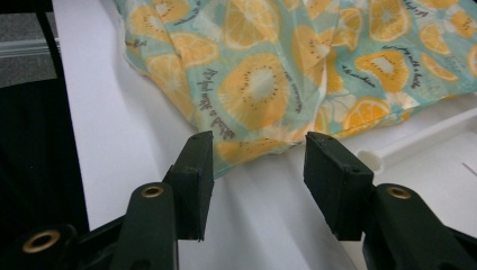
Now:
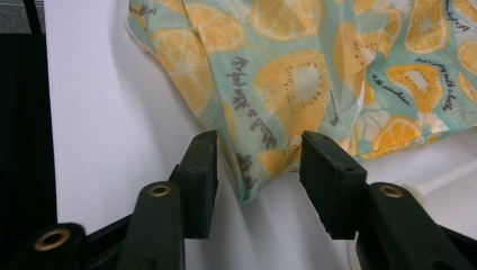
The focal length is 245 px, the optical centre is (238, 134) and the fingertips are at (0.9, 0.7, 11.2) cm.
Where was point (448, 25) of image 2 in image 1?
[408, 13]
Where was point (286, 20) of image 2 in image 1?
[249, 32]
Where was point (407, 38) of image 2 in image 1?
[372, 30]
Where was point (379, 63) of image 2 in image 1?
[346, 55]
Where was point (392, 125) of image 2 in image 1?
[359, 106]
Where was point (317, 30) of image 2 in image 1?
[278, 36]
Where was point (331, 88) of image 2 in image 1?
[294, 81]
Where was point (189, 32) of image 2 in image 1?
[173, 55]
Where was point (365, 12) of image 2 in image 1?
[320, 15]
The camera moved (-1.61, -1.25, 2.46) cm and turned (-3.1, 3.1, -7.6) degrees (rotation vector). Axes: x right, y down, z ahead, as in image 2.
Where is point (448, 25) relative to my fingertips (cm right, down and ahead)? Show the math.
In image 1: (408, 13)
Lens distortion: small
Without the rotation = (408, 13) rotated by (3.1, -3.1, 7.6) degrees = (408, 24)
Disparity in x = 408 - 448 = -40 px
Pixels from centre = 408 - 238 = 170 px
Depth = (focal length * move right - pixels from centre * move ahead) / disparity = (245 * (-1.61) - 170 * 2.46) / (-40) = (-394.45 - 418.2) / (-40) = -812.65 / (-40) = 20.3 cm
Right of the camera ≈ 17.6 cm
Down from the camera ≈ -9.1 cm
Offset = (right, down, depth) - fingertips = (17.6, -9.1, 20.3) - (0.9, 0.7, 11.2) = (16.7, -9.8, 9.1) cm
If I closed now, would that point be between the fingertips? no
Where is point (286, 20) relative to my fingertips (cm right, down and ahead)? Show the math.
In image 1: (249, 32)
Lens distortion: small
Without the rotation = (249, 32) rotated by (3.1, -3.1, 7.6) degrees = (250, 18)
Disparity in x = 250 - 286 = -36 px
Pixels from centre = 250 - 238 = 12 px
Depth = (focal length * move right - pixels from centre * move ahead) / disparity = (245 * (-1.61) - 12 * 2.46) / (-36) = (-394.45 - 29.52) / (-36) = -423.97 / (-36) = 11.8 cm
Right of the camera = (x - centre x) * depth / focal length = (286 - 238) * 11.8 / 245 = 2.3 cm
Down from the camera = (y - centre y) * depth / focal length = (20 - 134) * 11.8 / 245 = -5.5 cm
Offset = (right, down, depth) - fingertips = (2.3, -5.5, 11.8) - (0.9, 0.7, 11.2) = (1.4, -6.2, 0.6) cm
If I closed now, would that point be between the fingertips? no
